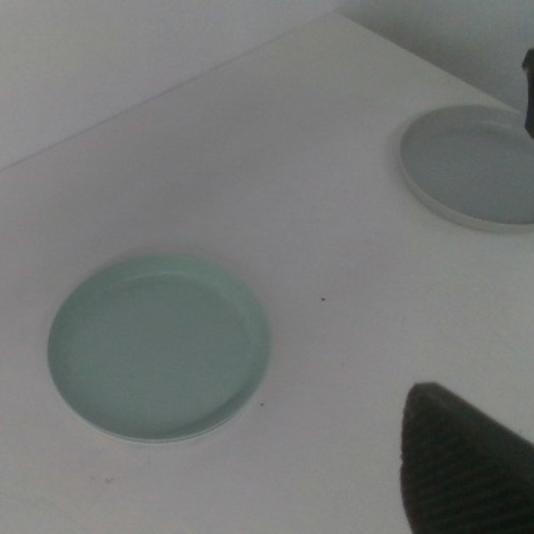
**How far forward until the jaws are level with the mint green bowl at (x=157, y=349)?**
40cm

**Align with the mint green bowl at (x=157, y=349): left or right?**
left

